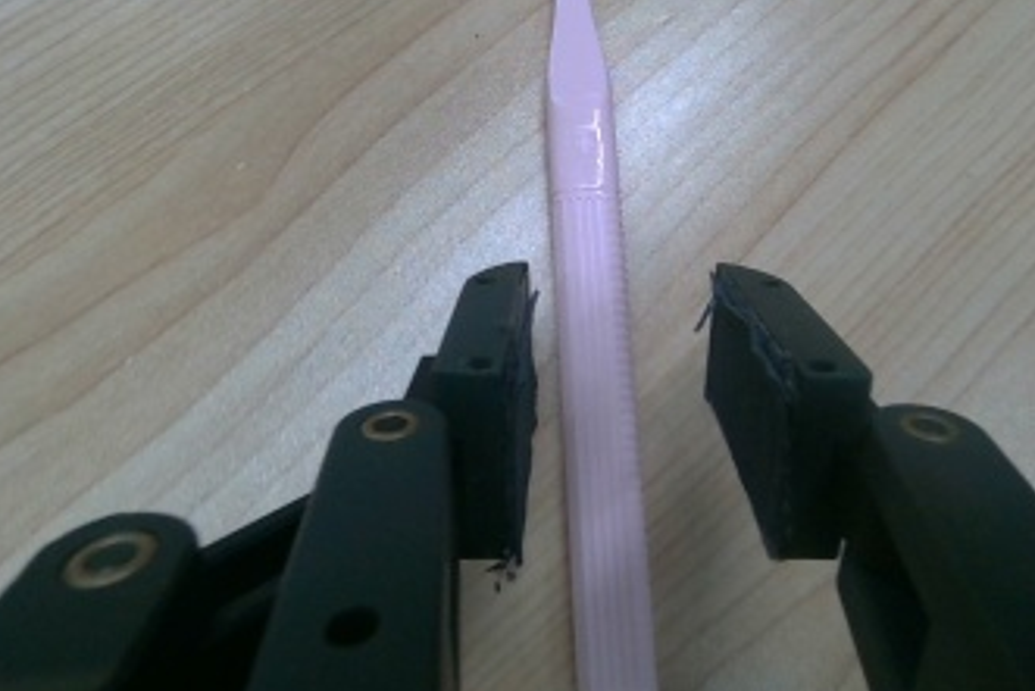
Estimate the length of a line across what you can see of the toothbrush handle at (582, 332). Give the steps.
Actual size ≈ 1.3 cm
Endpoints: (558, 334), (627, 329)
Size in pixels = √((627 - 558)² + (334 - 329)²) = 69 px
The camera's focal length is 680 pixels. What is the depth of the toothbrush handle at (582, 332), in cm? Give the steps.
Distance = focal length · actual size / size in pixels = 680 · 1.3 / 69 = 12.8 cm
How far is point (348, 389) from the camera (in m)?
0.12
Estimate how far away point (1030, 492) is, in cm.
6.3
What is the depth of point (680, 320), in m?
0.13
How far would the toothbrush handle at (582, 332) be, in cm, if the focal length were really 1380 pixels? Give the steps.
Distance = focal length · actual size / size in pixels = 1380 · 1.3 / 69 = 26.0 cm
